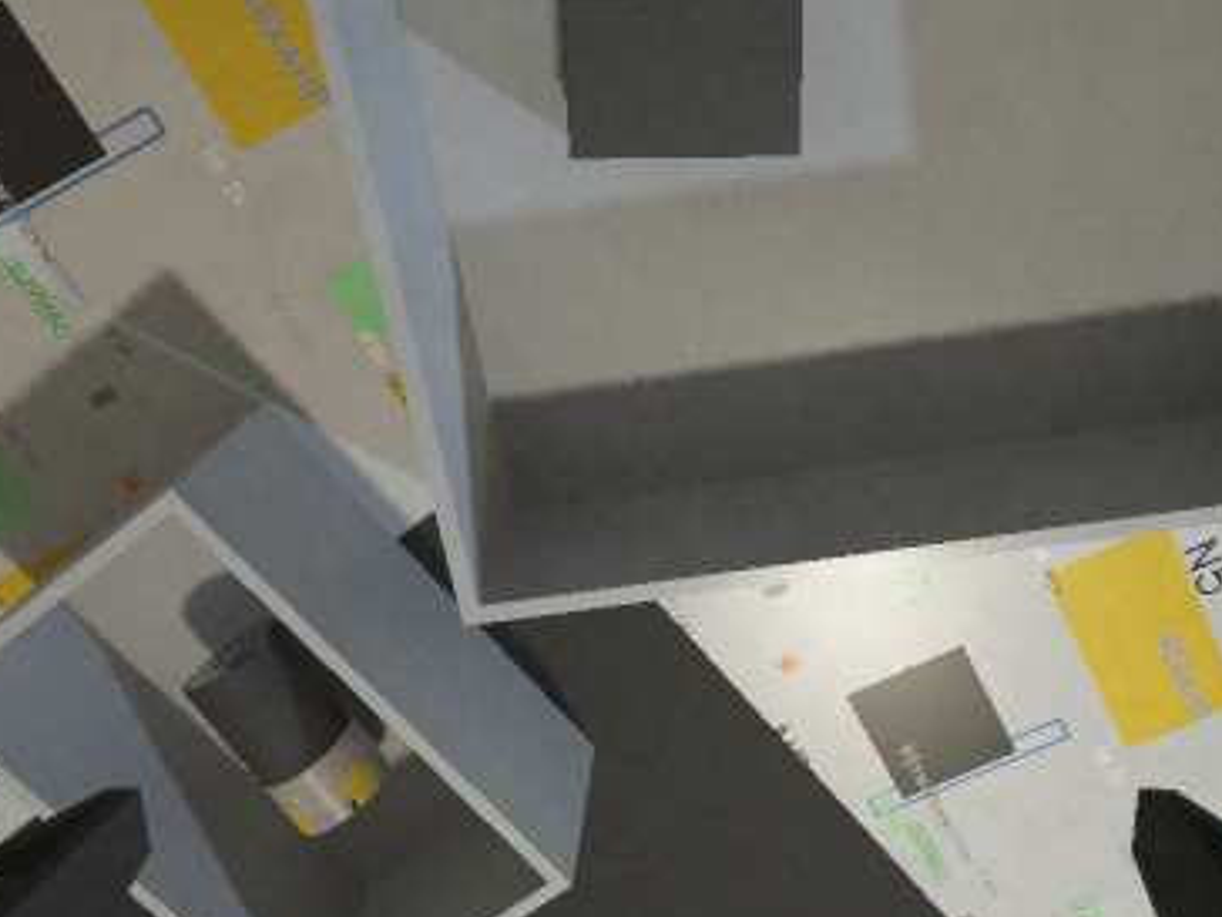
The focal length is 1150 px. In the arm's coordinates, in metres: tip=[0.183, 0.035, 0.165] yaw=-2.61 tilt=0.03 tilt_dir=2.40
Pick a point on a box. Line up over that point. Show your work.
Box: pixel (683, 72)
Where the gripper would land: (690, 286)
Error right in the picture ~ 0.000 m
Error up in the picture ~ 0.064 m
Picture right, in the arm's axes = (cos(yaw), sin(yaw)) = (cos(-2.61), sin(-2.61)) = (-0.862, -0.507)
Picture up, in the arm's axes = (-sin(yaw), cos(yaw)) = (0.507, -0.862)
Move = error right * picture right + error up * picture up = 0.000 * (-0.862, -0.507) + 0.064 * (0.507, -0.862) = (0.032, -0.055) m
Target = tip + move = (0.183, 0.035) + (0.032, -0.055) = (0.215, -0.020) m
Length of the move = sqrt(0.032**2 + (-0.055)**2) = 0.064 m
Lined up before moving (within 0.02 m)? 0.064 >= 0.02, so no
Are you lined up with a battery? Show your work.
Battery: pixel (287, 727)
Where the gripper would land: (690, 286)
Error right in the picture ~ -0.125 m
Error up in the picture ~ -0.130 m
Picture right, in the arm's axes = (cos(yaw), sin(yaw)) = (cos(-2.61), sin(-2.61)) = (-0.862, -0.507)
Picture up, in the arm's axes = (-sin(yaw), cos(yaw)) = (0.507, -0.862)
Move = error right * picture right + error up * picture up = -0.125 * (-0.862, -0.507) + (-0.130) * (0.507, -0.862) = (0.042, 0.175) m
Target = tip + move = (0.183, 0.035) + (0.042, 0.175) = (0.225, 0.210) m
Length of the move = sqrt(0.042**2 + 0.175**2) = 0.180 m
Lined up (within 0.02 m)? 0.180 >= 0.02, so no
